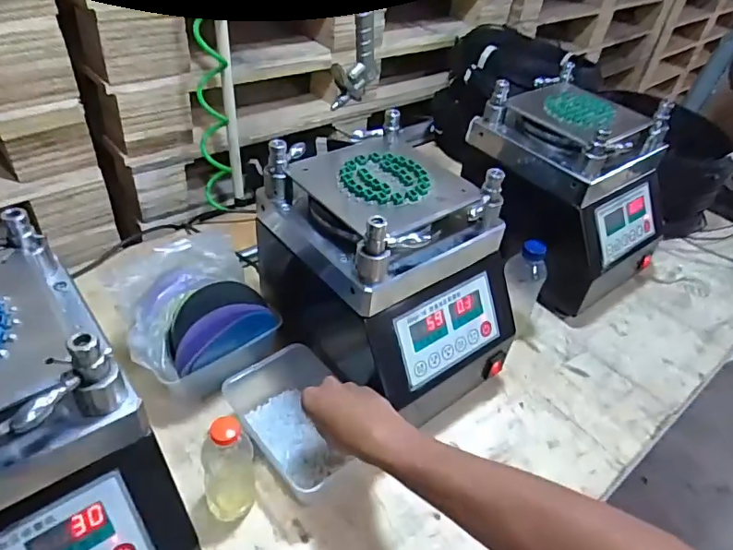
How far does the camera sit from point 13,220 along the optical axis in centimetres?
45.2

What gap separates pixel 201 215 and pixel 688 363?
0.91 m

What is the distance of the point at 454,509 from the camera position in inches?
16.08

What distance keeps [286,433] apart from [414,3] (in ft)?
5.96

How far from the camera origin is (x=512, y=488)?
1.255 feet

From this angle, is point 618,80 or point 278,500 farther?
point 618,80

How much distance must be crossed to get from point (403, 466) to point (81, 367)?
10.18 inches

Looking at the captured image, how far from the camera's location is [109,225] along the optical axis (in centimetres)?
100.4

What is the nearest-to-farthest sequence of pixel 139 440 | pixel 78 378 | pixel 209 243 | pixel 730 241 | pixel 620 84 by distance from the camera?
pixel 78 378
pixel 139 440
pixel 209 243
pixel 730 241
pixel 620 84

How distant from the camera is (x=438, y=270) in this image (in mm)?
573

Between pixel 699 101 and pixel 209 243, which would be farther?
pixel 699 101

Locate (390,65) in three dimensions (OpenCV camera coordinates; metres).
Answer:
(0.063, -0.538, 1.336)

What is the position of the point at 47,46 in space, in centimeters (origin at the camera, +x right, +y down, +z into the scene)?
(-48.0, -34.4, 78.4)

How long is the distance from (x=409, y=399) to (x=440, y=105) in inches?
36.44

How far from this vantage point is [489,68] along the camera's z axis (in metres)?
1.17

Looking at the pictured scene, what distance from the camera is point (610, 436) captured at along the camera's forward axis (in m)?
0.69

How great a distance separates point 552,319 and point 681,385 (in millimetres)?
205

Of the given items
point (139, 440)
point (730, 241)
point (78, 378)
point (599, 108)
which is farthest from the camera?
point (730, 241)

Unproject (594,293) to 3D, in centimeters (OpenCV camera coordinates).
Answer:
(36.3, 3.0, 82.9)

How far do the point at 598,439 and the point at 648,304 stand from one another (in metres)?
0.33

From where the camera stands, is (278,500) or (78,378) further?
(278,500)

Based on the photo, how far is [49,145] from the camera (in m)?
0.86

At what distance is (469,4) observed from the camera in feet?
4.60
